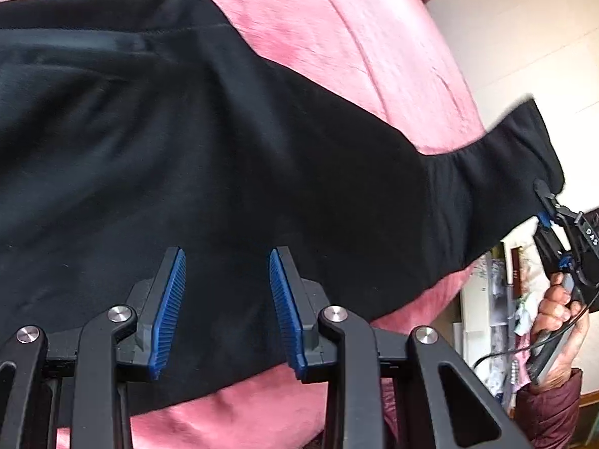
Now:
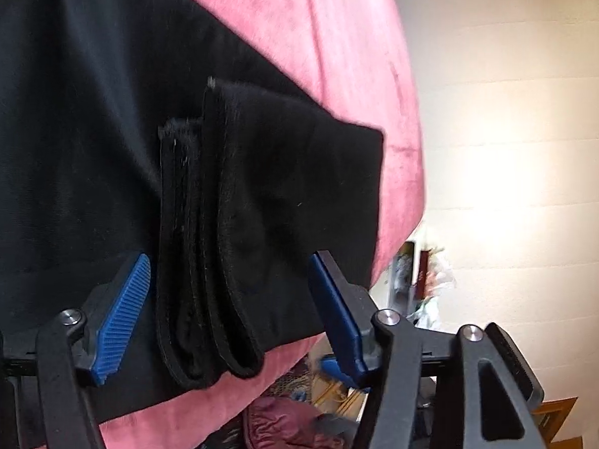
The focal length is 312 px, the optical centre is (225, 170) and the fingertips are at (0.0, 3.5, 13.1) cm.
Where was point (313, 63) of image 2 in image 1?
[375, 96]
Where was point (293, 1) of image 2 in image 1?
[347, 50]
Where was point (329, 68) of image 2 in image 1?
[387, 96]
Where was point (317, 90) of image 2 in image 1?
[383, 116]
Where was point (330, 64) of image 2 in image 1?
[387, 93]
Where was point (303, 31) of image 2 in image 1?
[361, 72]
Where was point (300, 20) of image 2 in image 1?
[356, 64]
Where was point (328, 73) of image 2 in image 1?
[387, 101]
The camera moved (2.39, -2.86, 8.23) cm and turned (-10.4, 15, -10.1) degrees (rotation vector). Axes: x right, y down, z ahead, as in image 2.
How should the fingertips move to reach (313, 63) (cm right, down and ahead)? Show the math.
Same point in image 1: (375, 96)
Lens distortion: too large to triangulate
Depth by eye ≈ 26.6 cm
Right of the camera ≈ 8.1 cm
Down from the camera ≈ -9.7 cm
From the fingertips = (right, down, depth) − fingertips = (8.1, -9.7, 26.6) − (0.0, 3.5, 13.1) = (8.1, -13.2, 13.5) cm
Between the fingers? no
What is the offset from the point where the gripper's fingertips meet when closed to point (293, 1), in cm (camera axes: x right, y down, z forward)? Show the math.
Same point in image 1: (347, 50)
Lens distortion: too large to triangulate
Depth by eye ≈ 24.7 cm
Right of the camera ≈ 6.1 cm
Down from the camera ≈ -15.2 cm
From the fingertips = (right, down, depth) − fingertips = (6.1, -15.2, 24.7) − (0.0, 3.5, 13.1) = (6.1, -18.7, 11.6) cm
Between the fingers? no
